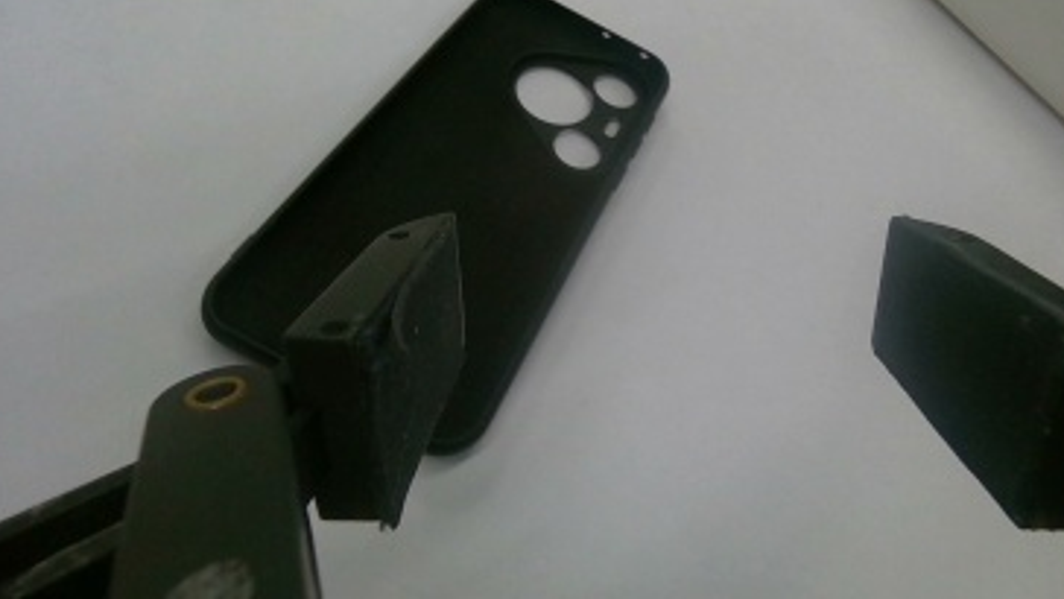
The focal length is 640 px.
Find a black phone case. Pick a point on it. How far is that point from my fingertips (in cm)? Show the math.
Where the fingertips would meet: pixel (661, 259), depth ≈ 11.2 cm
Black phone case: pixel (448, 153), depth ≈ 20.7 cm
Ahead = object depth − fingertip depth = 20.7 − 11.2 = 9.5 cm
Right of the fingertips ≈ -6.1 cm
Down from the fingertips ≈ -3.3 cm
Straight-line distance = √(ahead² + right² + down²) = √(9.5² + (-6.1)² + (-3.3)²) = 11.8 cm
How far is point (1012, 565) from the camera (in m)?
0.199
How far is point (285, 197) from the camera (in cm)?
18.5
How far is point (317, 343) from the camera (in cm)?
6.6
